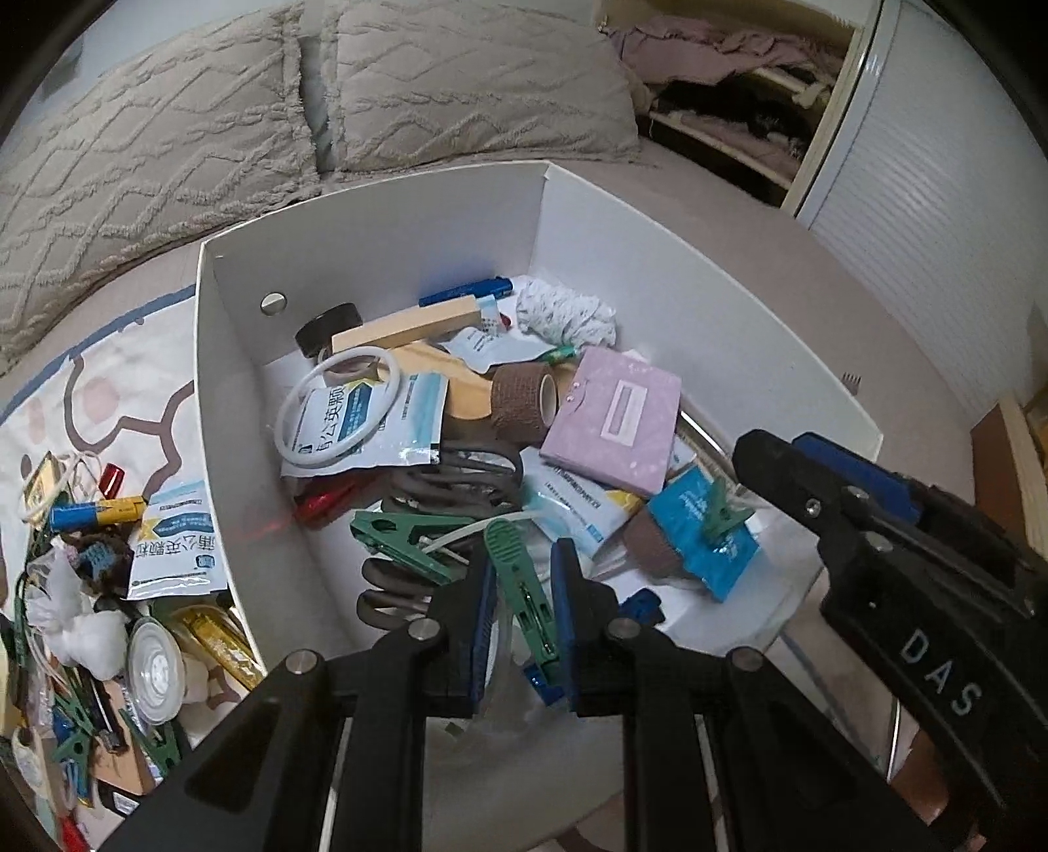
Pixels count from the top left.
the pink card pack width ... 6.6 cm
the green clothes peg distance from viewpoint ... 11.1 cm
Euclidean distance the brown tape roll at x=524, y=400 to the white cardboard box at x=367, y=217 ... 16.8 cm
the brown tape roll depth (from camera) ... 20.0 cm
